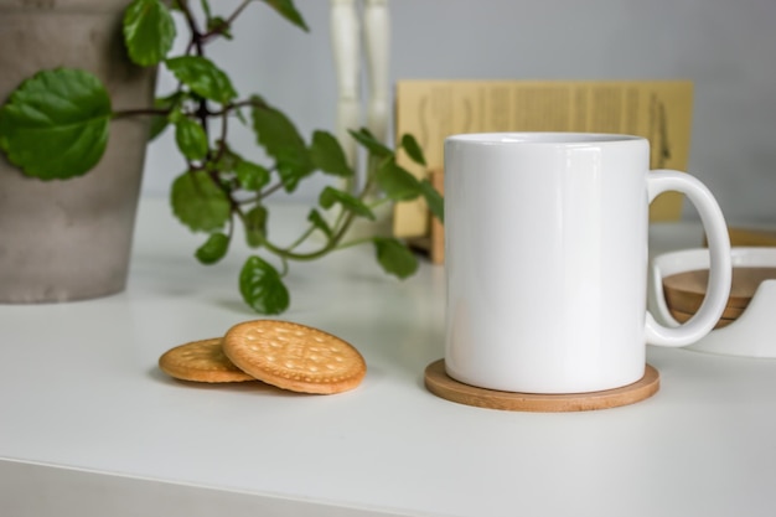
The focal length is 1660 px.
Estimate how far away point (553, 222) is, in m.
0.620
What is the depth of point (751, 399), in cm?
64.3
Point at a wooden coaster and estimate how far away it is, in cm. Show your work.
Position in the image: (537, 399)
Edge pixels: (425, 384), (656, 392)
Span in pixels = sqrt((656 - 425)^2 + (392 - 384)^2) = 231 px
True span: about 8.7 cm
Distance = focal length * true span / span in pixels = 1660 * 8.7 / 231 = 62.5 cm
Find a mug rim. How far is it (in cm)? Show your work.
Position in the image: (542, 139)
Edge pixels: (445, 139), (643, 139)
Span in pixels = 643 - 445 = 198 px
True span: about 8.0 cm
Distance = focal length * true span / span in pixels = 1660 * 8.0 / 198 = 67.1 cm
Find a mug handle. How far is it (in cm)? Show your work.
Position in the image: (715, 260)
Edge pixels: (692, 176), (696, 341)
Span in pixels = sqrt((696 - 692)^2 + (341 - 176)^2) = 165 px
True span: about 6.4 cm
Distance = focal length * true span / span in pixels = 1660 * 6.4 / 165 = 64.4 cm
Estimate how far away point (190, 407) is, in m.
0.643
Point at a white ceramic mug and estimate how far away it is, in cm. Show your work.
Position in the image: (559, 259)
Edge pixels: (557, 133), (562, 391)
Span in pixels = sqrt((562 - 557)^2 + (391 - 133)^2) = 258 px
True span: about 9.7 cm
Distance = focal length * true span / span in pixels = 1660 * 9.7 / 258 = 62.4 cm
